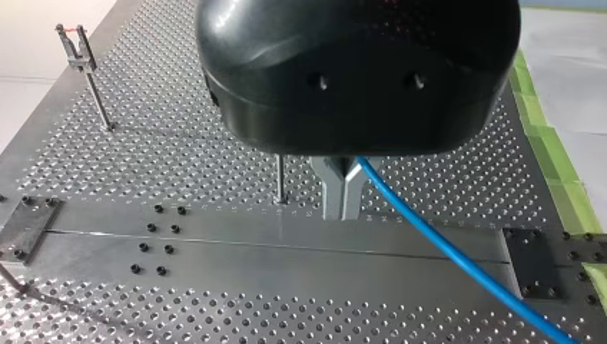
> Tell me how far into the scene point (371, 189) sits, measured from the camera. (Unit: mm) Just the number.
610
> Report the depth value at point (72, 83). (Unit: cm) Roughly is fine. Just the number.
75
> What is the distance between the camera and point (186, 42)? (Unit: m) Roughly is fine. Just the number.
0.85
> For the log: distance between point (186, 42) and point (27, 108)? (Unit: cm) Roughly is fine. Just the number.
127
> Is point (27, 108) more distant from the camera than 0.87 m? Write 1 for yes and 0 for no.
1
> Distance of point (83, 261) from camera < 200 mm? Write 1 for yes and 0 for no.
0
